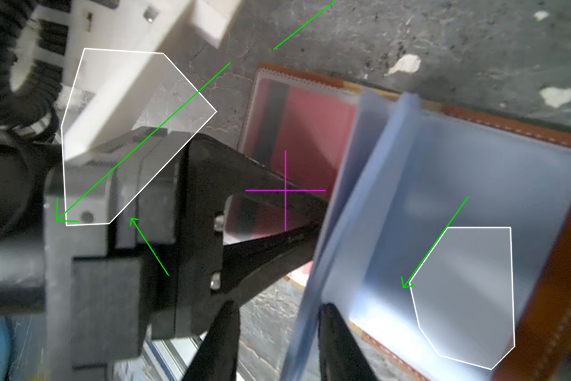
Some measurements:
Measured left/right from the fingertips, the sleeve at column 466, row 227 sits 7cm to the right.
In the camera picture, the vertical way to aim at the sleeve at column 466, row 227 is up.
